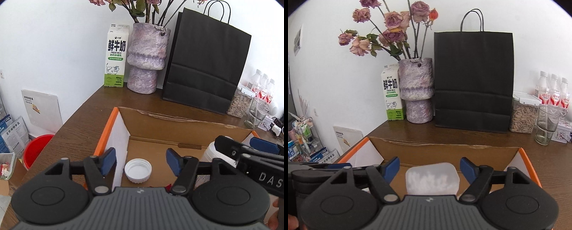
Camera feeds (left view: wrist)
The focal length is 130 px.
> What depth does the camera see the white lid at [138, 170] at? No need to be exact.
Roughly 20cm from the viewpoint.
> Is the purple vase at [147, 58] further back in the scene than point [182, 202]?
yes
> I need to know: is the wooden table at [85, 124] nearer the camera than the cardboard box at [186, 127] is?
no
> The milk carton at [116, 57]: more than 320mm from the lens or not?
yes
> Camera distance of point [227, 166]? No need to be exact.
Somewhere near 8cm.
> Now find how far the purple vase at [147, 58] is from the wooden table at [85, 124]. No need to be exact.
Approximately 27cm.
